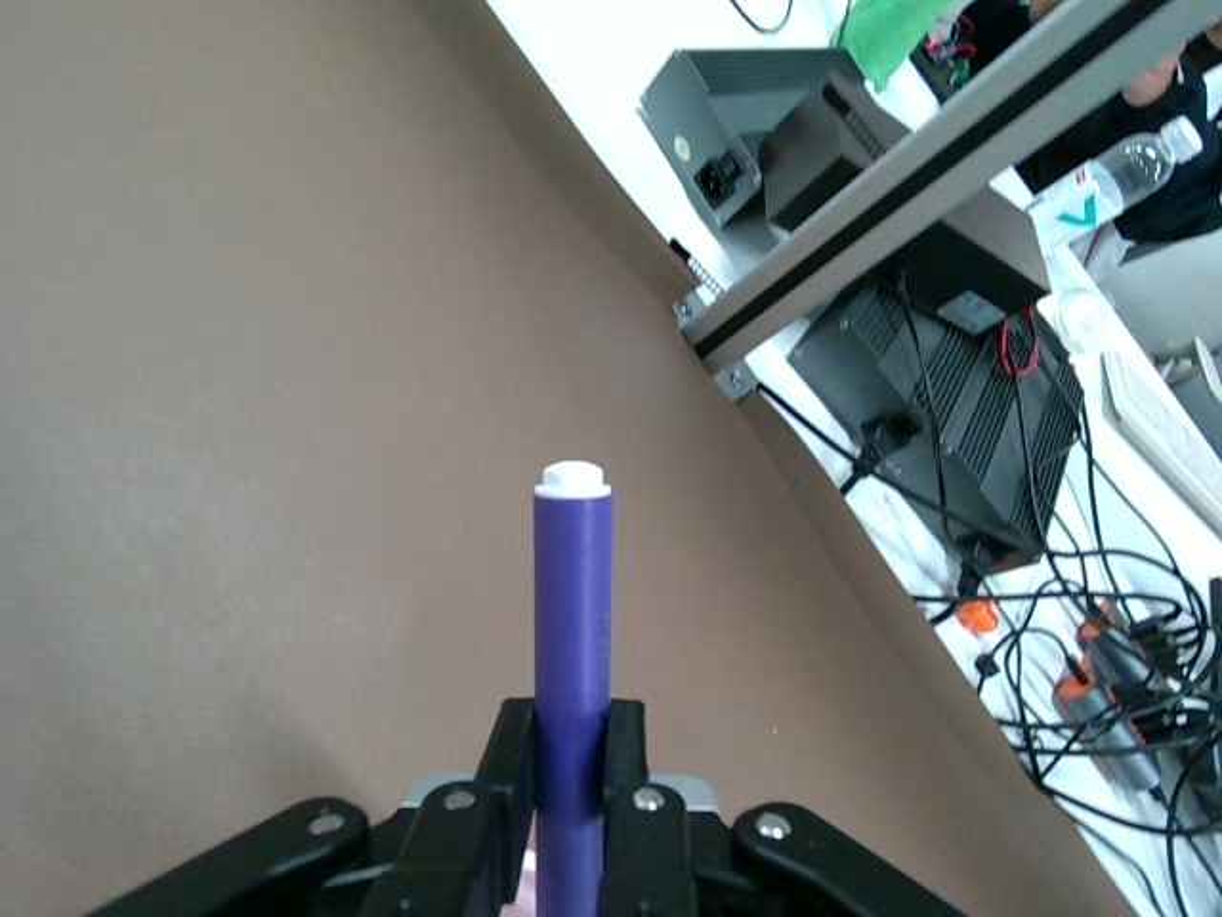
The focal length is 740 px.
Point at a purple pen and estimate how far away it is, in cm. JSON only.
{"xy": [569, 497], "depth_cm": 13.6}
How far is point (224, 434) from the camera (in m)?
0.317
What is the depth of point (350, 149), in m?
0.407
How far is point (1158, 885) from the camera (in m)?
0.552
